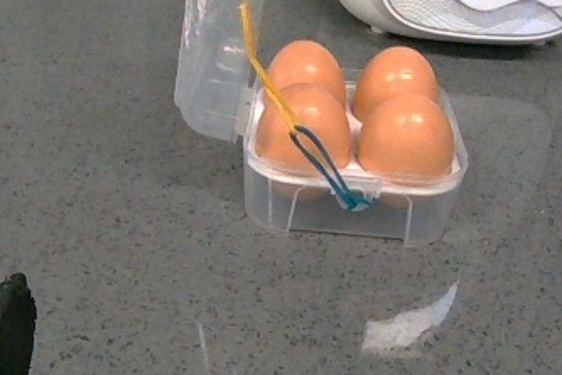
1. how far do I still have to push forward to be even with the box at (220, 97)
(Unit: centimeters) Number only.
18.7
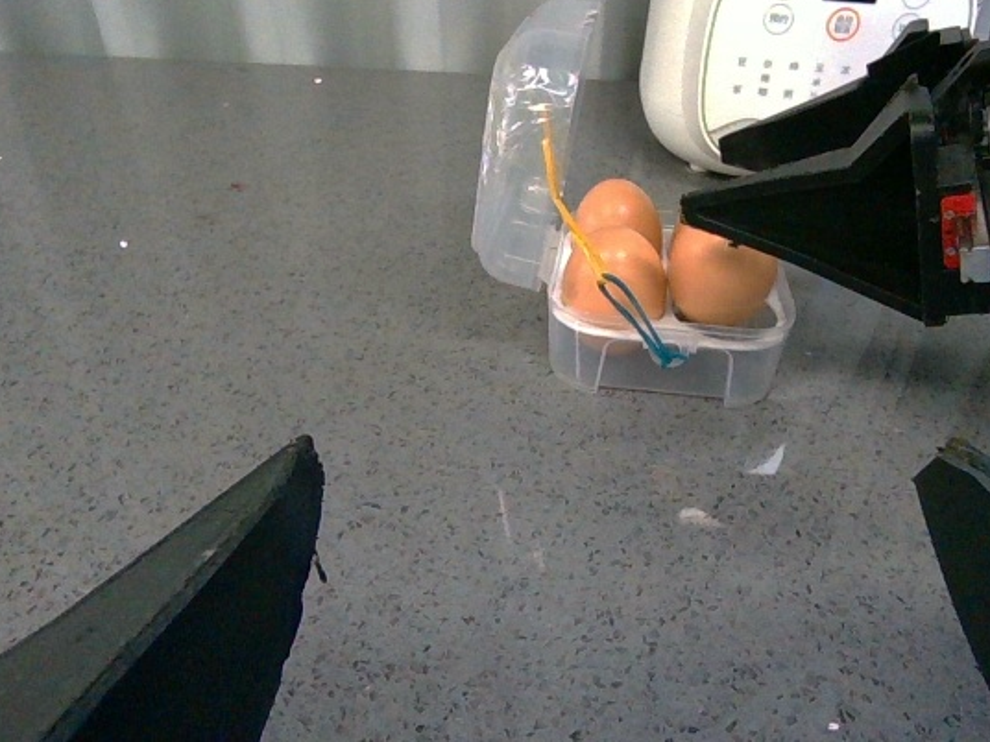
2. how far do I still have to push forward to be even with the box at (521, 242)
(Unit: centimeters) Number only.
18.5
